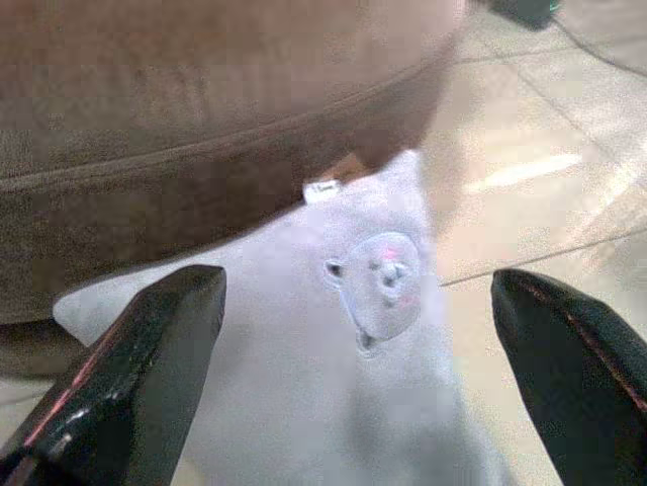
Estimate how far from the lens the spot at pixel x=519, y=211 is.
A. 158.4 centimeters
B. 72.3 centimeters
B
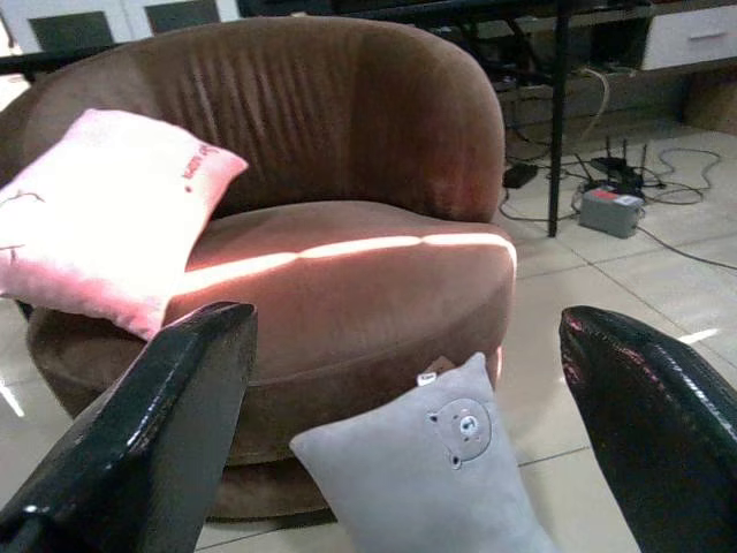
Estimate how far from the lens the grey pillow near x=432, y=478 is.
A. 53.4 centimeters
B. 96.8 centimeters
A
